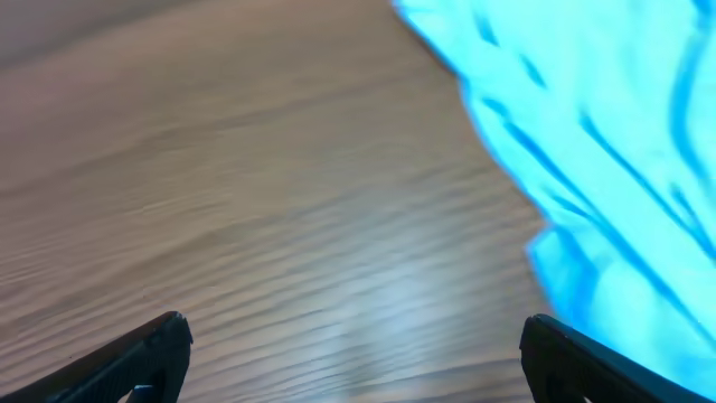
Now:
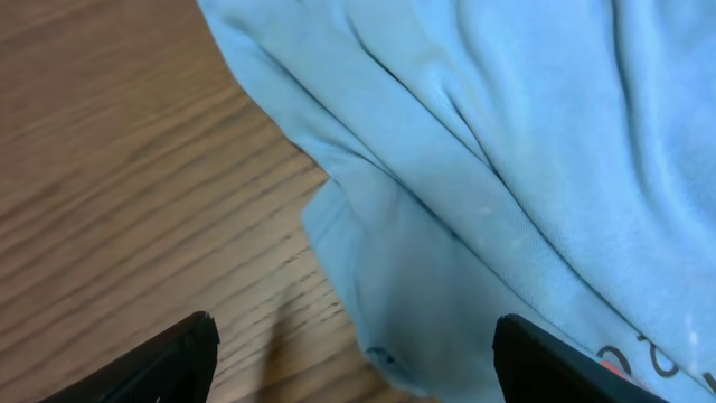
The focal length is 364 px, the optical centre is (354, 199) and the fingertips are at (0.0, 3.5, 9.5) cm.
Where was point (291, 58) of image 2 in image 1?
[536, 136]
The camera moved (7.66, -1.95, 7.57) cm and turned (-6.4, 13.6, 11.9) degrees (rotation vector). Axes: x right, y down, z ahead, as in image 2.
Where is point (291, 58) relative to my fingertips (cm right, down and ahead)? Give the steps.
In image 1: (536, 136)
Lens distortion: small
Without the rotation = (536, 136) rotated by (6.4, -13.6, -11.9) degrees = (422, 74)
Disparity in x = 422 - 291 = 131 px
Pixels from centre = 422 - 354 = 68 px
Depth = (focal length * move right - pixels from centre * move ahead) / disparity = (364 * 7.66 - 68 * 7.57) / 131 = (2788.24 - 514.76) / 131 = 2273.48 / 131 = 17.4 cm
Right of the camera = (x - centre x) * depth / focal length = (291 - 354) * 17.4 / 364 = -3.0 cm
Down from the camera = (y - centre y) * depth / focal length = (58 - 199) * 17.4 / 364 = -6.7 cm
From the fingertips = (right, down, depth) - fingertips = (-3.0, -6.7, 17.4) - (0.0, 3.5, 9.5) = (-3.0, -10.2, 7.9) cm
If I closed now, would that point be between the fingertips? no
